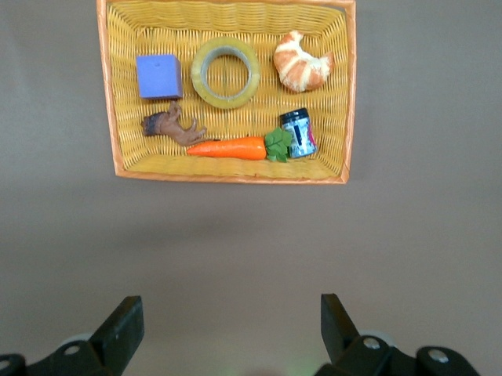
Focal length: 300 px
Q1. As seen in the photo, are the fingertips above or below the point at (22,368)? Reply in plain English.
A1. The fingertips appear above the point at (22,368) in the photo.

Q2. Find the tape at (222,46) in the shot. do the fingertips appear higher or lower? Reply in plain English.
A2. In the shot, the fingertips appear lower than the tape at (222,46).

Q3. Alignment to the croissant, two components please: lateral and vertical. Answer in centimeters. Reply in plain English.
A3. Go 9.6 centimeters to the right and 20.9 centimeters up.

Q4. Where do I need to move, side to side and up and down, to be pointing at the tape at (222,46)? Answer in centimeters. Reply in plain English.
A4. 3.4 centimeters to the left and 24.8 centimeters up, roughly.

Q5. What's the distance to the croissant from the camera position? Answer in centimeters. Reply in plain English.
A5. The croissant sits about 48.6 centimeters away.

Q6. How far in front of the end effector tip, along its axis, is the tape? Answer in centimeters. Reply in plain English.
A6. That'd be 34.6 centimeters.

